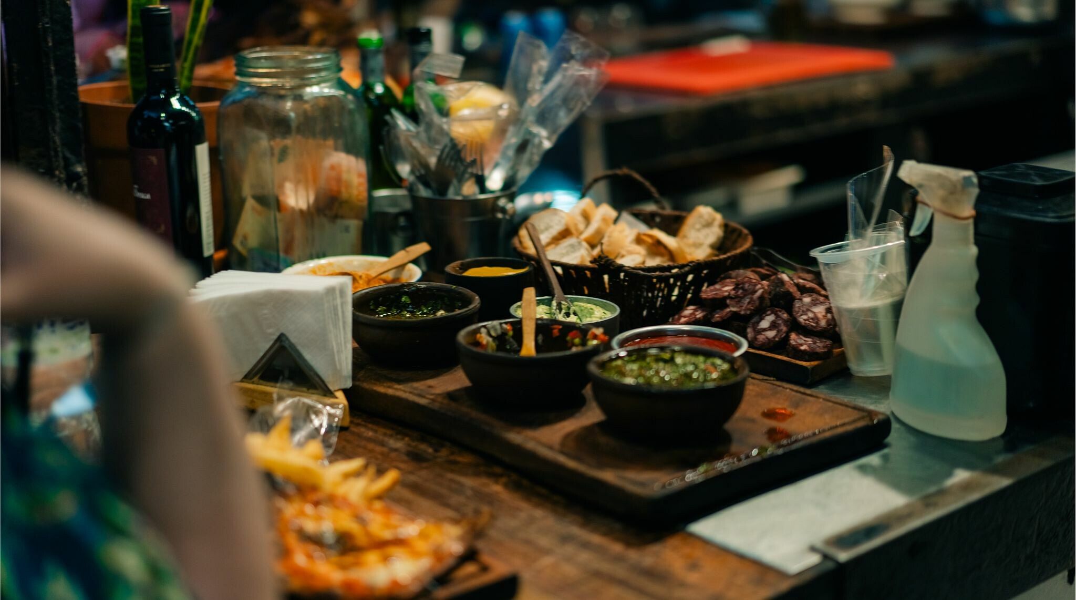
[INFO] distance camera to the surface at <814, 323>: 169 cm
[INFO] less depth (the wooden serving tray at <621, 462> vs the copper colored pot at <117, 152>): the wooden serving tray
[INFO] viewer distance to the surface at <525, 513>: 142 cm
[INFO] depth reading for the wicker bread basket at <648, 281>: 171 cm
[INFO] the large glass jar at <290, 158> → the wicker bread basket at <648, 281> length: 44 cm
